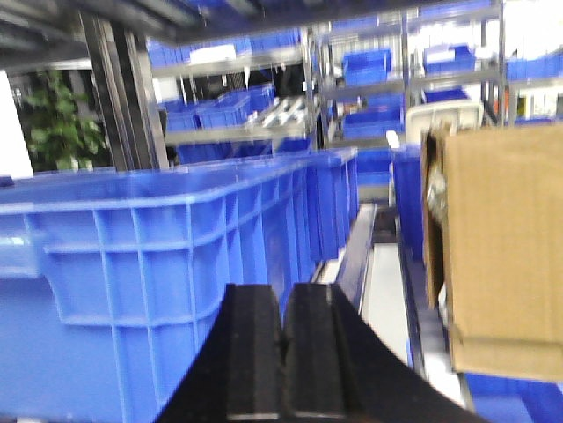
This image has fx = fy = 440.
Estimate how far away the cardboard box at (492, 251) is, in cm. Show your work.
Actual span ≈ 19.3 cm
Edge pixels: (492, 129), (492, 373)
Apparent span = 373 - 129 = 244 px
Depth = focal length × actual span / apparent span = 440 × 19.3 / 244 = 34.8 cm
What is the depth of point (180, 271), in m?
0.280
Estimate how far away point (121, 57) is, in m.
0.947
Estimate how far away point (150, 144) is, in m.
1.002
